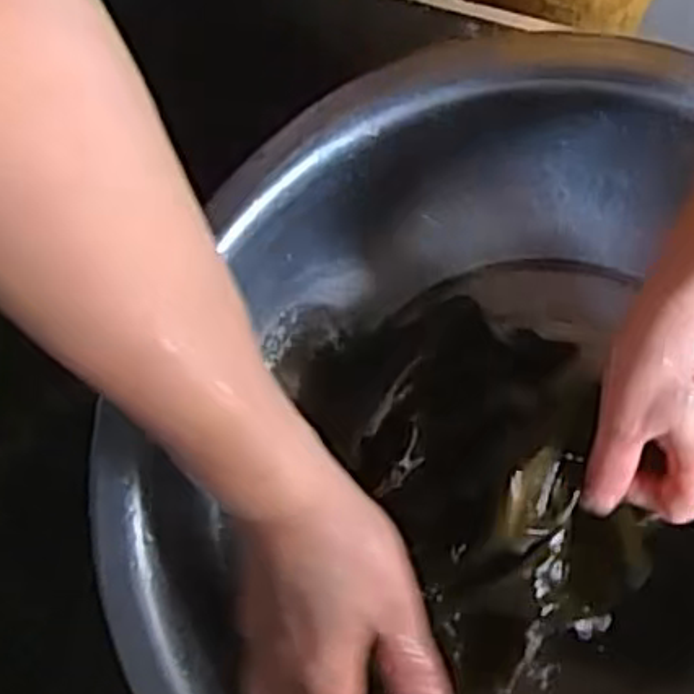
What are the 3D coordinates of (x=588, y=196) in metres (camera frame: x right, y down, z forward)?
(0.121, -0.074, 0.500)

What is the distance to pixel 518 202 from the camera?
509 mm

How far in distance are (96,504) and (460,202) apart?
22.5 centimetres

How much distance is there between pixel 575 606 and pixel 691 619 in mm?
79

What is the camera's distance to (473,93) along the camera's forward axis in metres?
0.45

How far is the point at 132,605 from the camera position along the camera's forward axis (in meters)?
0.45

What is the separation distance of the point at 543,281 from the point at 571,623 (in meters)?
0.18

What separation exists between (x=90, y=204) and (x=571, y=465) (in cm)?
23.2

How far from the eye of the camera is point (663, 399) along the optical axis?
1.244 ft

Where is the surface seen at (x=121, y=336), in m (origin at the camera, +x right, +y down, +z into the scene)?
(-0.074, -0.003, 0.343)

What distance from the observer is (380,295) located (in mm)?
532

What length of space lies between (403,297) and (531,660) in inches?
7.71

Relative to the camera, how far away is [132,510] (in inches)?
17.75

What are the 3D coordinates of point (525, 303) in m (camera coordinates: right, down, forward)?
(0.094, -0.022, 0.527)

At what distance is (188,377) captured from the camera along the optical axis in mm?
358

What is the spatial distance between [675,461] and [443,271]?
0.17 m

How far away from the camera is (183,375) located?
1.172 ft

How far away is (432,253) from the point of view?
1.726 feet
